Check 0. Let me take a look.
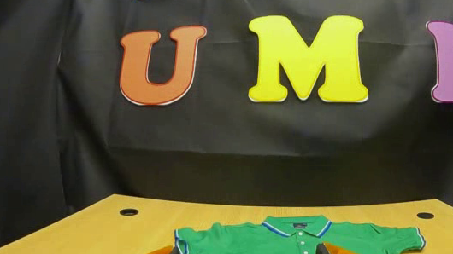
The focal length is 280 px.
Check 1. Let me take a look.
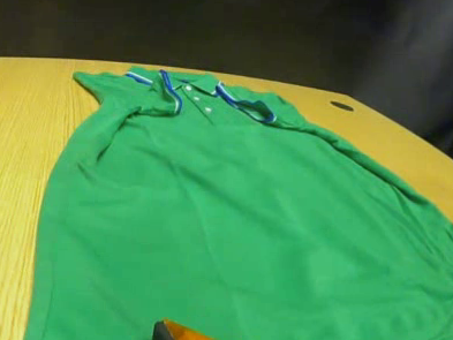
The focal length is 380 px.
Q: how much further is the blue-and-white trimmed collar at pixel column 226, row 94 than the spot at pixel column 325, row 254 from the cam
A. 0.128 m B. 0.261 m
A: B
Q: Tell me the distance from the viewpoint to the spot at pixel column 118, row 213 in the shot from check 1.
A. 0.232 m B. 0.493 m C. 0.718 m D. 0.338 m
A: A
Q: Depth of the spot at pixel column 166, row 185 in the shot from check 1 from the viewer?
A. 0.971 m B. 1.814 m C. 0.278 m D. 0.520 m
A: C
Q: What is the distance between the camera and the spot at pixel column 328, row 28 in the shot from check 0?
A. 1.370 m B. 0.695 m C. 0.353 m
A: B
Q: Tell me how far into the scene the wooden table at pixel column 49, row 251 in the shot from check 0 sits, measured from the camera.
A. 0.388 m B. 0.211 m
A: A
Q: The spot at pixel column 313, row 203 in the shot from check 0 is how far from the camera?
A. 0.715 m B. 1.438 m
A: A
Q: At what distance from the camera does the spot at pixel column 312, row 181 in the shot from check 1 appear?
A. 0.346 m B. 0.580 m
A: A
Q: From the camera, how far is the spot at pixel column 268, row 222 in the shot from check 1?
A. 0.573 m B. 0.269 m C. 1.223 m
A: B
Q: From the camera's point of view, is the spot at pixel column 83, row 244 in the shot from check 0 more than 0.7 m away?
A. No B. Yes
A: A
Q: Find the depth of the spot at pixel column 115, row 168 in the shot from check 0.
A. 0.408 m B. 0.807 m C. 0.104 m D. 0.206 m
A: B
